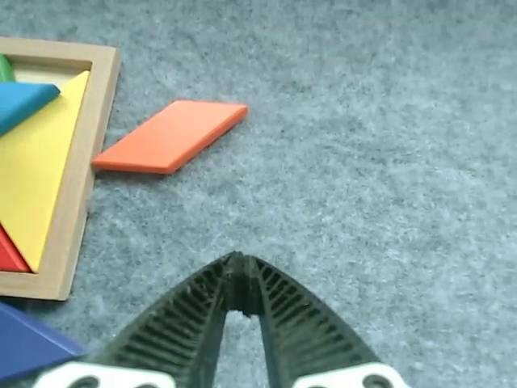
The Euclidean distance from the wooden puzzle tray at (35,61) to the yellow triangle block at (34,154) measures 2.1 inches.
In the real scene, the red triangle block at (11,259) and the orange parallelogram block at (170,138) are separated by 3.2 inches, point to point.
